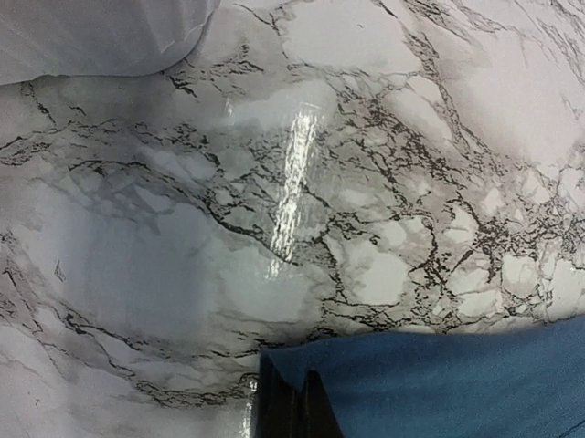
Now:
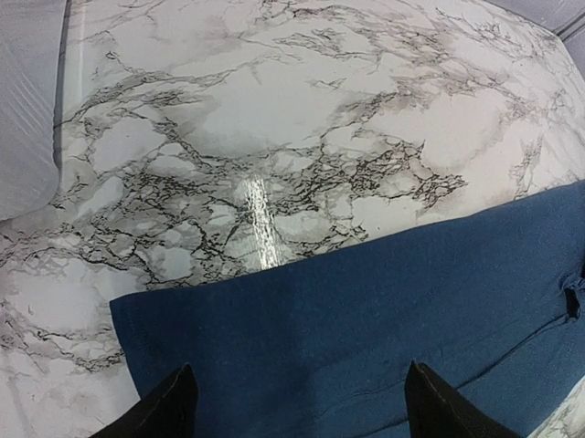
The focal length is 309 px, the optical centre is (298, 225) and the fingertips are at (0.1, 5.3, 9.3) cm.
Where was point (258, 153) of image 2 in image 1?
[514, 159]
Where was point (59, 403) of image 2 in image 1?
[86, 426]
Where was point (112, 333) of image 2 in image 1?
[229, 363]
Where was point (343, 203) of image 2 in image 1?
[552, 260]
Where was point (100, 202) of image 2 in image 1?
[281, 114]
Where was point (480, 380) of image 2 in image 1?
out of view
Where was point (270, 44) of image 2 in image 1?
[534, 21]
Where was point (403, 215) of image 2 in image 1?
[575, 291]
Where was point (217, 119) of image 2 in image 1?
[484, 83]
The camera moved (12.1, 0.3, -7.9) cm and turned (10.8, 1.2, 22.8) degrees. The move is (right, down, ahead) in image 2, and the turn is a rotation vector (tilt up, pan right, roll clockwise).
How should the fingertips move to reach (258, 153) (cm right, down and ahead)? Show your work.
Same point in image 1: (514, 159)
Lens distortion: too large to triangulate
Depth: about 21.8 cm
Right of the camera = (x - centre x) * depth / focal length = (258 - 298) * 21.8 / 309 = -2.8 cm
Down from the camera = (y - centre y) * depth / focal length = (153 - 225) * 21.8 / 309 = -5.1 cm
Offset = (right, down, depth) - fingertips = (-2.8, -5.1, 21.8) - (0.1, 5.3, 9.3) = (-2.9, -10.4, 12.5) cm
If I closed now, would that point be between the fingertips? no
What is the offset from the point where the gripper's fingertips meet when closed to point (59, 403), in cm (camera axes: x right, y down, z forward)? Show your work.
Same point in image 1: (86, 426)
Lens distortion: large, but it has little effect on this depth
Without the rotation = (86, 426) rotated by (-10.8, -1.2, -22.8) degrees = (162, 613)
Parallax in y = 613 - 403 = 210 px
Pixels from centre = 613 - 225 = 388 px
Depth = (focal length * move down - pixels from centre * move ahead) / parallax = (309 * 0.3 - 388 * (-7.9)) / 210 = (92.7 - (-3065.2)) / 210 = 3157.9 / 210 = 15.0 cm
Right of the camera: about -17.2 cm
Down from the camera: about 12.9 cm
Offset = (right, down, depth) - fingertips = (-17.2, 12.9, 15.0) - (0.1, 5.3, 9.3) = (-17.3, 7.6, 5.7) cm
If I closed now, would that point be between the fingertips? no
